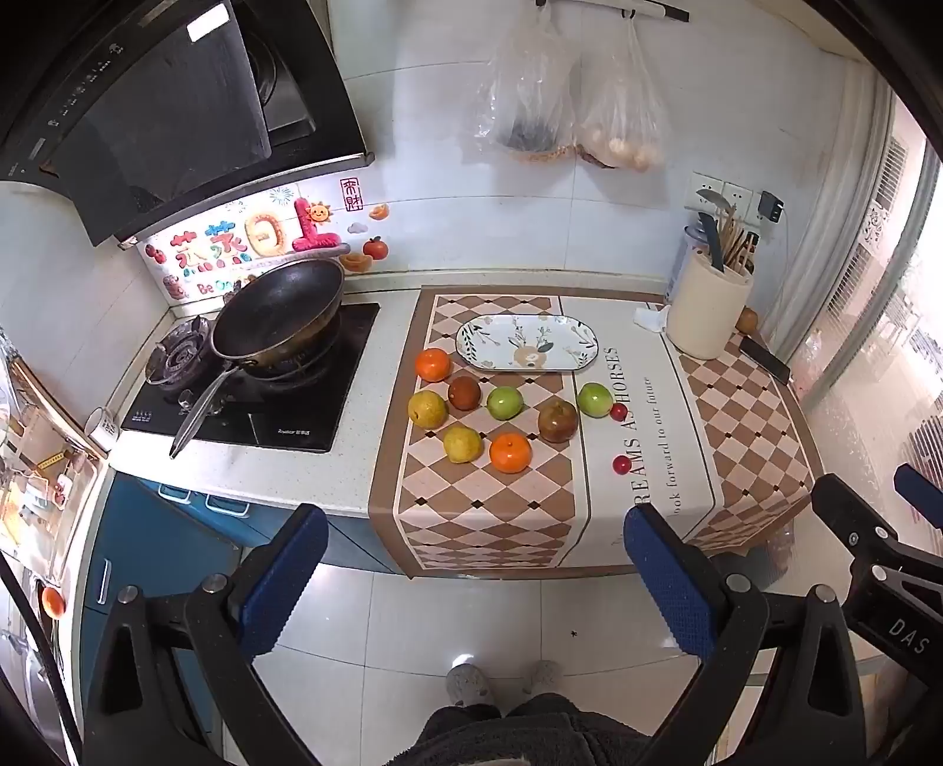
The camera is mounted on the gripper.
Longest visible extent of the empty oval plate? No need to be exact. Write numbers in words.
Two hundred eighty-one millimetres.
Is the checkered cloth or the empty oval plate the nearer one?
The checkered cloth.
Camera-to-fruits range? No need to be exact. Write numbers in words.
Five hundred seventy-three millimetres.
